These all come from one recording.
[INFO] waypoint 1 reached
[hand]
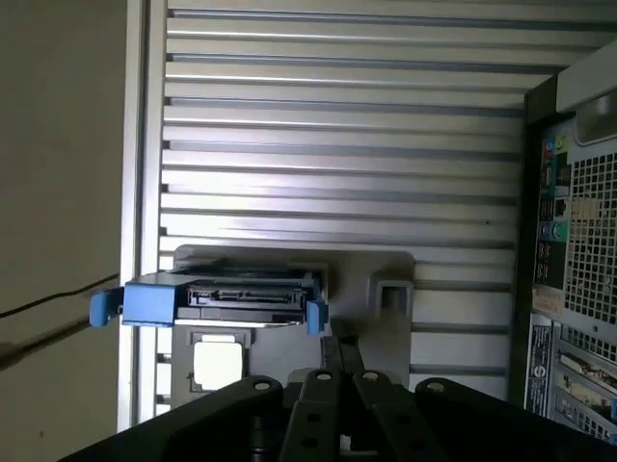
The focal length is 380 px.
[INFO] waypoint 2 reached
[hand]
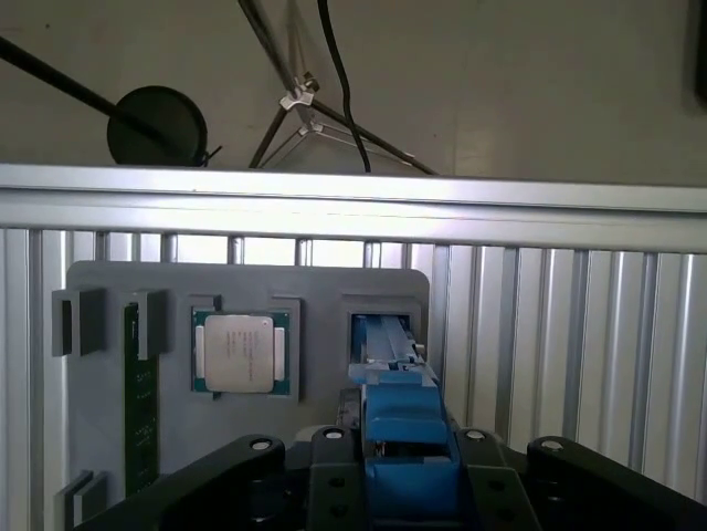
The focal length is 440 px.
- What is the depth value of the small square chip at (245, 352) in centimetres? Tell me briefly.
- The camera is 23.3 centimetres from the small square chip at (245, 352).
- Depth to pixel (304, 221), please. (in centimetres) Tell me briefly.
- It's 25.2 centimetres away.
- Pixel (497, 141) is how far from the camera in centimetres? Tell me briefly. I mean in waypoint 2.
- Estimated at 102.1 centimetres.
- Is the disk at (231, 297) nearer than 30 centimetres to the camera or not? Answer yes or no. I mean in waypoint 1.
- Yes.
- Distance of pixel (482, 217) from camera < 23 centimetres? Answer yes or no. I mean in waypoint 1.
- No.
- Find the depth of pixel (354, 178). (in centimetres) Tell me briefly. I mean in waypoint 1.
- Estimated at 34.5 centimetres.
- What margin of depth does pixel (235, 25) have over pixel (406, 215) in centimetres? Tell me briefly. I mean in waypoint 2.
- Pixel (235, 25) is 76.3 centimetres farther back.
